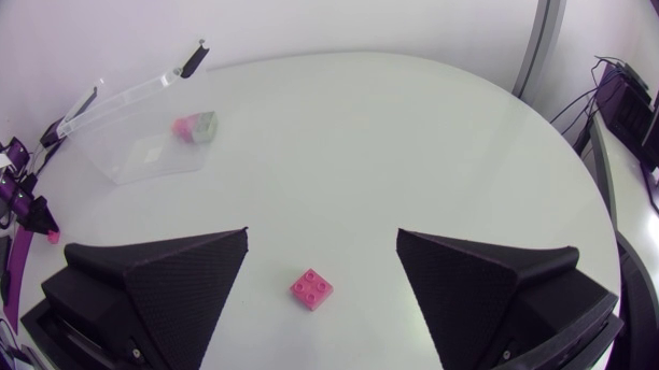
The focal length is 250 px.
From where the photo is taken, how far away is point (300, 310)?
9.18 inches

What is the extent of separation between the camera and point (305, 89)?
48.1 cm

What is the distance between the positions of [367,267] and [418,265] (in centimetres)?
18.4

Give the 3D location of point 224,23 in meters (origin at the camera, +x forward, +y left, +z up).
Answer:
(0.512, 0.284, 0.436)

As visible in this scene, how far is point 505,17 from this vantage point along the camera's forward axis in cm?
47.9

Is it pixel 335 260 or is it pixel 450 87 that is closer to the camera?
pixel 335 260

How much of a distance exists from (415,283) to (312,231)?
210 mm

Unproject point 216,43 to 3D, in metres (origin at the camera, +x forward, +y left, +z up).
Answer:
(0.557, 0.319, 0.399)

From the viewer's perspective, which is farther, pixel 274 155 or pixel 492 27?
pixel 492 27

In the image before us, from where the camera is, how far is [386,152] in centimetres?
36.2

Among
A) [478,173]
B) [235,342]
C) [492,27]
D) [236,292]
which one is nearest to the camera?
[235,342]

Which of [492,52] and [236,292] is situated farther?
[492,52]

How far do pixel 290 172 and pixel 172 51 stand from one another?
59.6 centimetres

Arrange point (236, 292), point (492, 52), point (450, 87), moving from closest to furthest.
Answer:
1. point (236, 292)
2. point (450, 87)
3. point (492, 52)

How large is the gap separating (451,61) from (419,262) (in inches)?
30.51

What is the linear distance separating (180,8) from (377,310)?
0.791 meters

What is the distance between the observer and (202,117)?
344mm

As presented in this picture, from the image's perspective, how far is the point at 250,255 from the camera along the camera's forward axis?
273 millimetres

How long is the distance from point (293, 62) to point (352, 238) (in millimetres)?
490

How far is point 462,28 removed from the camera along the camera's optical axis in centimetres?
53.8

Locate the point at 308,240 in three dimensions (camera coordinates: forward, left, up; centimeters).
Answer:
(28.3, 2.5, -6.6)

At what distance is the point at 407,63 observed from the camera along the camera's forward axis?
0.547m

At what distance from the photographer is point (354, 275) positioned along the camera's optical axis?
25.4 cm
